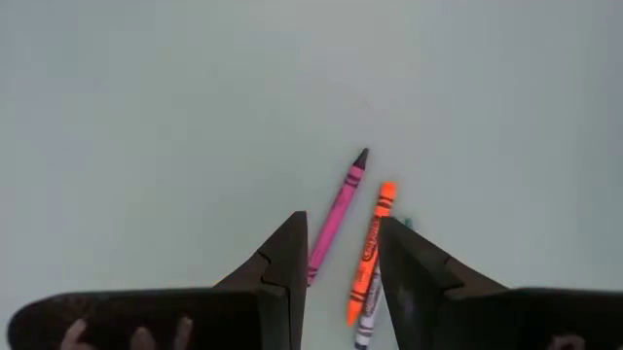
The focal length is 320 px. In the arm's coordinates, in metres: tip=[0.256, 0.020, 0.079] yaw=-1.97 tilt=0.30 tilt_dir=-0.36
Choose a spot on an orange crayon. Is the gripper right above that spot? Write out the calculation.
Orange crayon: at (387, 189)
Where the gripper would land: (334, 198)
Gap right in the picture ≈ 0.032 m
Gap up in the picture ≈ 0.006 m
Picture right, in the arm's axes = (cos(yaw), sin(yaw)) = (cos(-1.97), sin(-1.97)) = (-0.389, -0.921)
Picture up, in the arm's axes = (-sin(yaw), cos(yaw)) = (0.921, -0.389)
Move = gap right × picture right + gap up × picture up = 0.032 × (-0.389, -0.921) + 0.006 × (0.921, -0.389) = (-0.007, -0.032) m
Target = tip + move = (0.256, 0.020) + (-0.007, -0.032) = (0.249, -0.012) m
Distance to move = √((-0.007)² + (-0.032)²) = 0.033 m
Lined up (within 0.02 m)? 0.033 ≥ 0.02, so no
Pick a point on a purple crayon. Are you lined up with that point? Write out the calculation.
Purple crayon: at (355, 171)
Where the gripper would land: (334, 198)
Gap right in the picture ≈ 0.013 m
Gap up in the picture ≈ 0.016 m
Picture right, in the arm's axes = (cos(yaw), sin(yaw)) = (cos(-1.97), sin(-1.97)) = (-0.389, -0.921)
Picture up, in the arm's axes = (-sin(yaw), cos(yaw)) = (0.921, -0.389)
Move = gap right × picture right + gap up × picture up = 0.013 × (-0.389, -0.921) + 0.016 × (0.921, -0.389) = (0.010, -0.018) m
Target = tip + move = (0.256, 0.020) + (0.010, -0.018) = (0.266, 0.002) m
Distance to move = √(0.010² + (-0.018)²) = 0.021 m
Lined up (within 0.02 m)? 0.021 ≥ 0.02, so no
